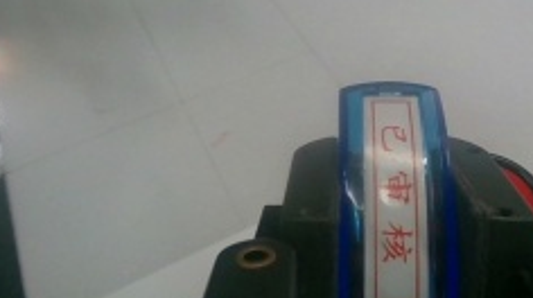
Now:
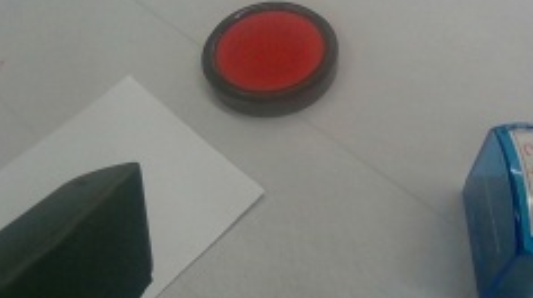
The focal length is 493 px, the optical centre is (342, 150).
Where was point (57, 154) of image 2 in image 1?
hidden
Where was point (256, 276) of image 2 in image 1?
out of view
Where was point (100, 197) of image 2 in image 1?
on the gripper
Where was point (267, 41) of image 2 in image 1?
hidden
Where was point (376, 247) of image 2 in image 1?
out of view
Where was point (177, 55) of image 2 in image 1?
hidden
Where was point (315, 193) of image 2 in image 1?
out of view
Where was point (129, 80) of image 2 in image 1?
hidden
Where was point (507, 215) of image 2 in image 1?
out of view
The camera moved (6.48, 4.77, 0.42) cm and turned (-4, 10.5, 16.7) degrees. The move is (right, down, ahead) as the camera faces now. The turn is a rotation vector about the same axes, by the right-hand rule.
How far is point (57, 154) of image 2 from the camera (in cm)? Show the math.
Match in image 1: hidden, so can't triangulate
Depth by eye ~ 23.6 cm
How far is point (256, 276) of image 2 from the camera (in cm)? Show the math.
Match in image 1: out of view, so can't triangulate
Depth by eye ~ 20.0 cm
